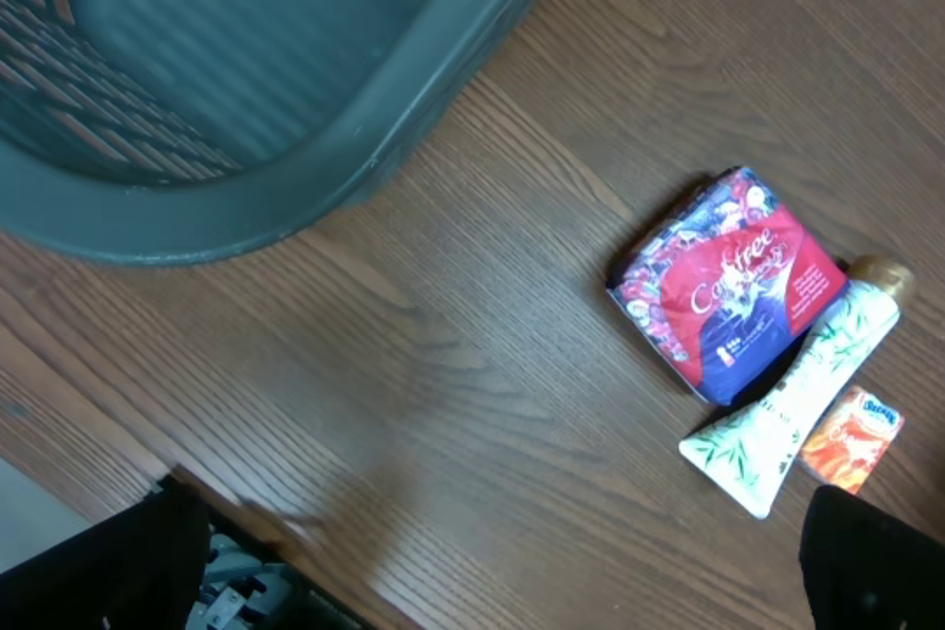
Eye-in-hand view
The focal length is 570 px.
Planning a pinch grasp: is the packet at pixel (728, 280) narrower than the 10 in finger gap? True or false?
True.

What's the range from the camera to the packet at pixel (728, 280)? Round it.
Approximately 38 cm.

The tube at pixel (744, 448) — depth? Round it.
Approximately 40 cm.

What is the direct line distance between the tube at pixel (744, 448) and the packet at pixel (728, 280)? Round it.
Approximately 12 cm.

